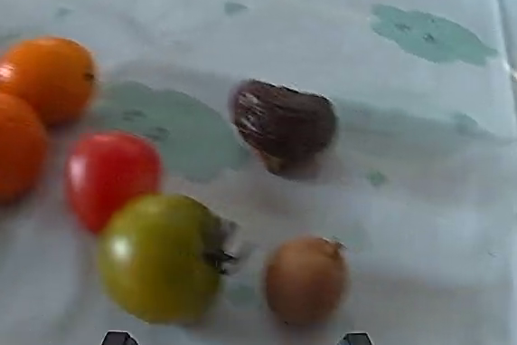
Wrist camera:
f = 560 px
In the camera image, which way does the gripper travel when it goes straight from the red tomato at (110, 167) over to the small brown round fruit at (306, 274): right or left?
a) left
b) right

b)

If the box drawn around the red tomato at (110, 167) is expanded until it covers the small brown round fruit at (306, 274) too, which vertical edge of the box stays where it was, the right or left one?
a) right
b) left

b)

